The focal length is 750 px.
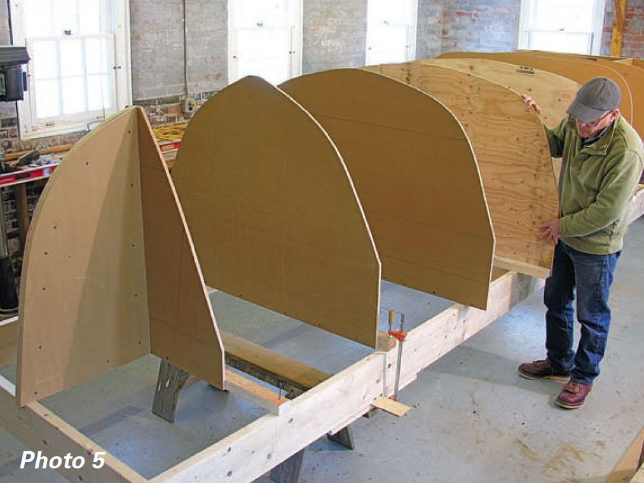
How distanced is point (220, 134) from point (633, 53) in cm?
556

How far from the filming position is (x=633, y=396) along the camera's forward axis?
3632 millimetres

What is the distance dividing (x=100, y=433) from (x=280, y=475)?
841 millimetres

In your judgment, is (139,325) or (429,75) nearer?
(139,325)

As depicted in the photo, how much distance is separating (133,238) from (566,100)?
88.8 inches

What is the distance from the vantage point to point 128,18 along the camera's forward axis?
493 cm

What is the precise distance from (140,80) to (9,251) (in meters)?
1.47

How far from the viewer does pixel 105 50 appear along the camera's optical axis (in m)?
4.92

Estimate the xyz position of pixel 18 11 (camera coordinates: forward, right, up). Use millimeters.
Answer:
(4253, -1715, 1297)

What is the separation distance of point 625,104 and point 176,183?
2752 mm

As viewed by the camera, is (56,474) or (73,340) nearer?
(73,340)

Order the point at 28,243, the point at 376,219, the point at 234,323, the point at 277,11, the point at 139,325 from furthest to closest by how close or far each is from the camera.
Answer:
the point at 277,11, the point at 234,323, the point at 376,219, the point at 139,325, the point at 28,243

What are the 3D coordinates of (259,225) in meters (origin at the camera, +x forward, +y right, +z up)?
(2.78, -0.23, 0.06)

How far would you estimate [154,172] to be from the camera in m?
2.25

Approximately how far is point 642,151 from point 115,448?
248 cm

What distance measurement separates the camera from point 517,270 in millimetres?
3350

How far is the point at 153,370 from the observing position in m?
3.69

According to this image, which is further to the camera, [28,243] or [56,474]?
[56,474]

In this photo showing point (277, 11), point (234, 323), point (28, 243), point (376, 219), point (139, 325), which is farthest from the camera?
point (277, 11)

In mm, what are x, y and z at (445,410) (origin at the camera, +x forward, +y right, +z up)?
(3457, 566, -777)

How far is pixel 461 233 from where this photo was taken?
300 centimetres

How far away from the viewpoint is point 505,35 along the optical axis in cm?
782

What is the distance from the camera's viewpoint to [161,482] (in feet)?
6.10
